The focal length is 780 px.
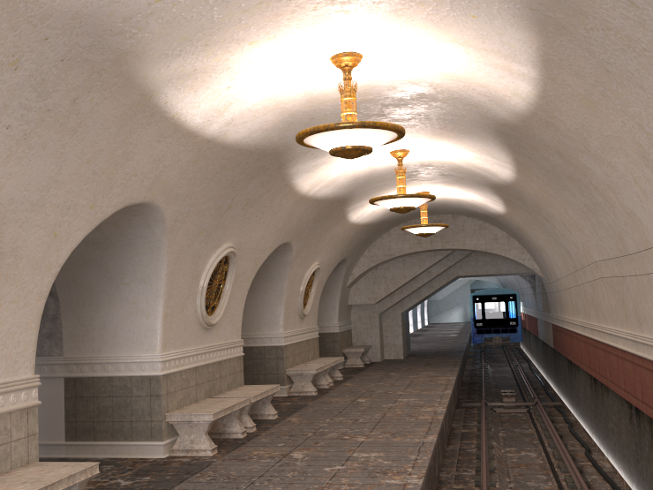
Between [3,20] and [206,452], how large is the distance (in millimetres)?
6087

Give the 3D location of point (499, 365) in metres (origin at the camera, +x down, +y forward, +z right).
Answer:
(5.06, 33.16, 7.24)

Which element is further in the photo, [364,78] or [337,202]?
[337,202]

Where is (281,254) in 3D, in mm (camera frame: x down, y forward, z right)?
(181, 14591, -851)

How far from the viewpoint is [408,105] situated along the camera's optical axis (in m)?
9.13

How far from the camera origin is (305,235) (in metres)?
14.6

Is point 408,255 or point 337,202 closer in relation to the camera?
point 337,202

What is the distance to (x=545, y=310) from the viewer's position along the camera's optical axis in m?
23.2

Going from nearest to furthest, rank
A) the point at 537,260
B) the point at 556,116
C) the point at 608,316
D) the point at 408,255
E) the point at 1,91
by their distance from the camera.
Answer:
the point at 1,91 < the point at 556,116 < the point at 608,316 < the point at 537,260 < the point at 408,255

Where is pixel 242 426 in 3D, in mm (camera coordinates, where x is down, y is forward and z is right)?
(2466, 10602, -1145)

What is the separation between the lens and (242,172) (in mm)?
9575

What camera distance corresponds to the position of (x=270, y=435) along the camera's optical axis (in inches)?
416

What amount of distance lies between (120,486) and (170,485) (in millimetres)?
521

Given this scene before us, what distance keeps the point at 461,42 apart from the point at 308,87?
6.49 feet

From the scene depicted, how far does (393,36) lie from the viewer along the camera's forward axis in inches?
263

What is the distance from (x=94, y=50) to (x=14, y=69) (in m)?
0.63

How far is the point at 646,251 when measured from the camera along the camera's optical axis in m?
7.96

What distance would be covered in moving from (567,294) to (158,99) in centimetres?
1192

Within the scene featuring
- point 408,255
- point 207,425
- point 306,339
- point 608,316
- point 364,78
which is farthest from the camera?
point 408,255

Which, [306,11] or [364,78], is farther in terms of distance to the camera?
[364,78]

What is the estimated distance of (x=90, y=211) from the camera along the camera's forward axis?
6991 mm

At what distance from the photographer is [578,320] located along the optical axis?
15.2 m

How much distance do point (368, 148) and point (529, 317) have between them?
2575 centimetres
